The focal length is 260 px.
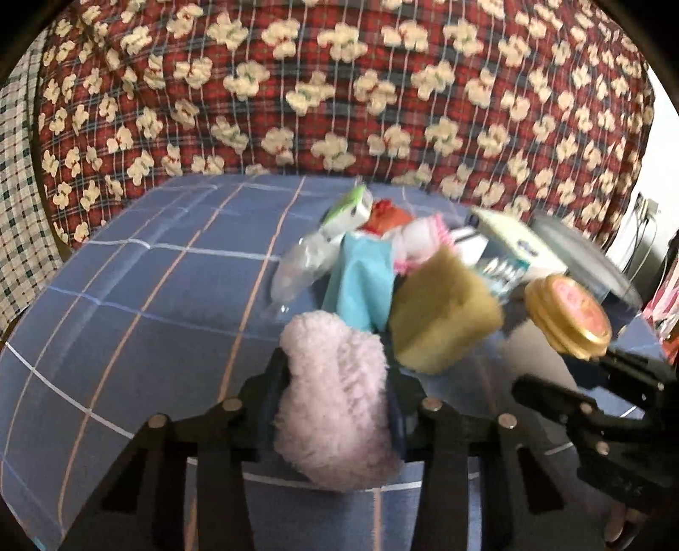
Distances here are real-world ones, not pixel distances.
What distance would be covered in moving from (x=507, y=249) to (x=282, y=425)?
271 mm

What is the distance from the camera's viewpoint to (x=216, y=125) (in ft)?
1.19

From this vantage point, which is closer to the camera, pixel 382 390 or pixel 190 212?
pixel 382 390

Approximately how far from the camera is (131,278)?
19.4 centimetres

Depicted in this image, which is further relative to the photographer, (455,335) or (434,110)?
(434,110)

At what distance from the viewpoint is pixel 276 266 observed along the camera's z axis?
231mm

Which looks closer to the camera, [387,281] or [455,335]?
[455,335]

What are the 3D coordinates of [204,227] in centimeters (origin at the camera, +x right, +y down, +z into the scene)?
(-15.0, -7.3, 27.2)

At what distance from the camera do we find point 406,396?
3.27 inches

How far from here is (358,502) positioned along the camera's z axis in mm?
97

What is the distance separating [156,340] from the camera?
0.15m

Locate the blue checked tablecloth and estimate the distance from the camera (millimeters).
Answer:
(127, 318), 160 millimeters

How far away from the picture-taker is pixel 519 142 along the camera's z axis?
359 mm

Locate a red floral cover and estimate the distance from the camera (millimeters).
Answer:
(340,85), 317 millimeters

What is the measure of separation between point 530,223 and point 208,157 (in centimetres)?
58.1

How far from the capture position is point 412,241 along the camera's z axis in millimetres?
177

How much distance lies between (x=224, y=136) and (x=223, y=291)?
35.2 centimetres

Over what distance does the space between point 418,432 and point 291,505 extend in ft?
0.27

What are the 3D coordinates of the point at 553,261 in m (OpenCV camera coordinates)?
(0.256, -0.033, 0.218)
